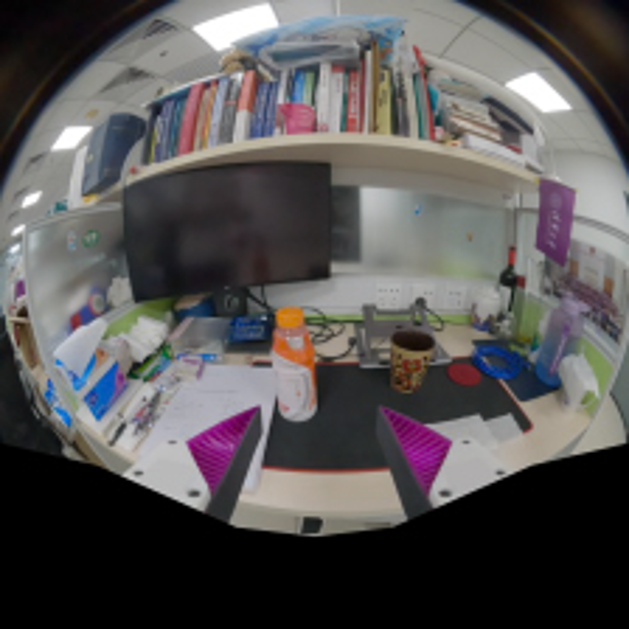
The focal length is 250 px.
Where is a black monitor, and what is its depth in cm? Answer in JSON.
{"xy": [240, 226], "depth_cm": 55.2}
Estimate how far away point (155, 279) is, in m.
0.532
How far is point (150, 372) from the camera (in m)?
0.475
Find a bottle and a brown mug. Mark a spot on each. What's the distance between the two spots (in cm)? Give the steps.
Bottle: at (293, 352), depth: about 33.9 cm
Brown mug: at (411, 352), depth: about 39.7 cm
Difference across the image: about 19.6 cm
Depth difference = 39.7 - 33.9 = 5.8 cm
Distance = sqrt(difference across the image^2 + depth difference^2) = sqrt(19.6^2 + 5.8^2) = 20.4 cm
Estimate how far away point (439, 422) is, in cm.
35.8
